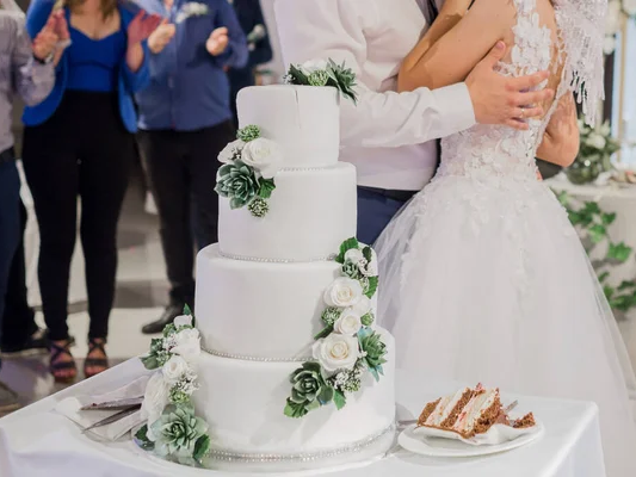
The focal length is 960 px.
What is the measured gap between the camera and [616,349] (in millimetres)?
2311

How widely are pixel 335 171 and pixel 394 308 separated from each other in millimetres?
685

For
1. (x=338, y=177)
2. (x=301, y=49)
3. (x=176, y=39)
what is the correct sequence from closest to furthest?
(x=338, y=177) < (x=301, y=49) < (x=176, y=39)

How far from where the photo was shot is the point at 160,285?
5.73 meters

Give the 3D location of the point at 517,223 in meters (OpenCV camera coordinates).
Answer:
(0.45, -0.03, 2.18)

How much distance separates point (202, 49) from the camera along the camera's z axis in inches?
179

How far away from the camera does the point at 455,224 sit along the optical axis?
2165mm

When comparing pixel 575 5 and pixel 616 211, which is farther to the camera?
pixel 616 211

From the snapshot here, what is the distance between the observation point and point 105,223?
151 inches

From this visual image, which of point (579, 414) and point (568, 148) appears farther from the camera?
point (568, 148)

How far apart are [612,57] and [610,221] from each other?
839 millimetres

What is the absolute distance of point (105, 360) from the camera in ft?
13.0

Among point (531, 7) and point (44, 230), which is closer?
point (531, 7)

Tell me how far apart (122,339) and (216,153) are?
996mm

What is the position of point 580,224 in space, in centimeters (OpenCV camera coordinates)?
(104, -5, 381)

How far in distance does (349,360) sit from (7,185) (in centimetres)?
239

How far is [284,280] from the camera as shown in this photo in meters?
1.50

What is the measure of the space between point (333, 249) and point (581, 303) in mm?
857

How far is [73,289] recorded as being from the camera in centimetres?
557

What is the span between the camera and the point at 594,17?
225cm

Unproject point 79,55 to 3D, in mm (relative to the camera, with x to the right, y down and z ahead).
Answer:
(-934, -717, 3729)

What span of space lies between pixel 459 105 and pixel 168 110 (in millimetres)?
2679

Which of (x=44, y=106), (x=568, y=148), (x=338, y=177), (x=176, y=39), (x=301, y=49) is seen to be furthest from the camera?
(x=176, y=39)
